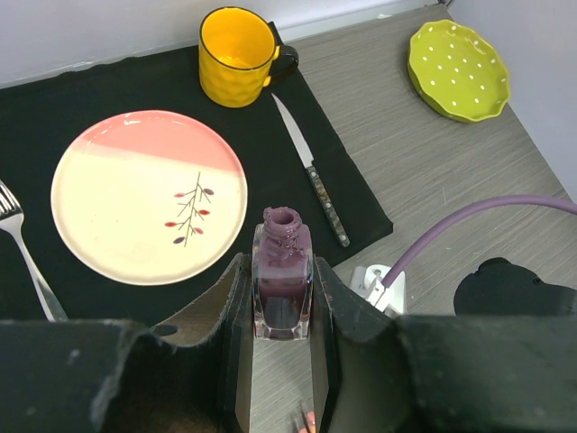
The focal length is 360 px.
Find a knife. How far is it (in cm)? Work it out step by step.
Location: (299, 142)
Edge pixels: (281, 102), (347, 246)
Size in the image = √((347 - 281)² + (246 - 102)²) = 158 px
Actual size ≈ 21.7 cm
Depth = focal length · actual size / size in the image = 360 · 21.7 / 158 = 49.4 cm
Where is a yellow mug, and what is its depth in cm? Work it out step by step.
Location: (239, 50)
Edge pixels: (204, 90), (268, 26)
Size in the image = √((268 - 204)² + (90 - 26)²) = 91 px
Actual size ≈ 10.9 cm
Depth = focal length · actual size / size in the image = 360 · 10.9 / 91 = 43.1 cm
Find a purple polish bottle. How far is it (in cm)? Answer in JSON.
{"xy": [281, 245], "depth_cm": 11.9}
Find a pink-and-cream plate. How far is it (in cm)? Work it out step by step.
Location: (149, 198)
Edge pixels: (51, 198), (246, 198)
Size in the image = 246 - 51 = 195 px
Actual size ≈ 20.8 cm
Depth = focal length · actual size / size in the image = 360 · 20.8 / 195 = 38.4 cm
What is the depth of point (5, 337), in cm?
3.2
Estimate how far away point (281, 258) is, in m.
0.12
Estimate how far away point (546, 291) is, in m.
0.21
